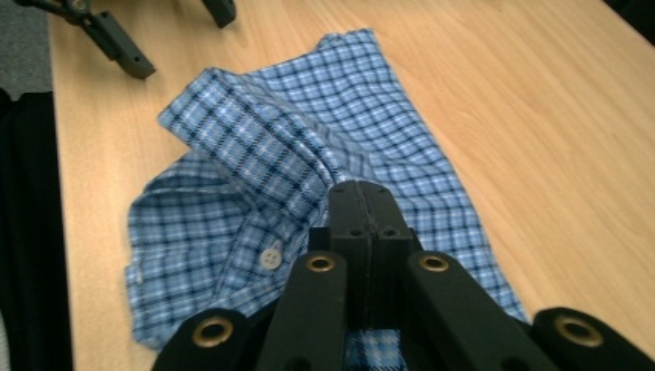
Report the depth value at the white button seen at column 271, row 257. 17.3 cm
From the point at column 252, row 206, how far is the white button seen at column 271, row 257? 3.1 cm
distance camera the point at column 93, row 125 20.2 cm
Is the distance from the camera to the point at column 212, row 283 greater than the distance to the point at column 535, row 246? no
